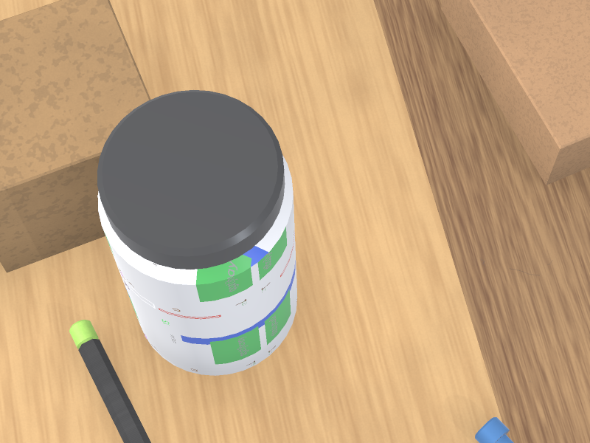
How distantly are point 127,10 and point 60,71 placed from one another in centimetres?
10.6

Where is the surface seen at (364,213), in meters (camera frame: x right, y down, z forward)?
(0.031, -0.003, 0.534)

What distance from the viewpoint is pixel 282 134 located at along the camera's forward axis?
551 millimetres

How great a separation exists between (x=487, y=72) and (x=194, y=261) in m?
0.216

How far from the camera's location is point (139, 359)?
0.507 metres

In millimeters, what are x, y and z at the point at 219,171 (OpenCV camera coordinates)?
(-25, -17, 402)

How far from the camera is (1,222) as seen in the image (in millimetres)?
484

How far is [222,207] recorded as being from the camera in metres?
0.396

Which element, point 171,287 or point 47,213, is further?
point 47,213

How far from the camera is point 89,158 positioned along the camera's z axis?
0.469 meters

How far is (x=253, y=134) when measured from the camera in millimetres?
408

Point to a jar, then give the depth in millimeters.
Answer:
(202, 229), 393 millimeters

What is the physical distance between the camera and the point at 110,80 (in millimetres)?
483

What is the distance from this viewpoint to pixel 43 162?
46.8 centimetres

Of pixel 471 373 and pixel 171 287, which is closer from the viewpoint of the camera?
pixel 171 287

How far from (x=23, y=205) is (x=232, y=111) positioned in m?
0.115

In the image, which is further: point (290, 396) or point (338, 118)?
point (338, 118)

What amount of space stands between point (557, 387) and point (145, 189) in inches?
8.05
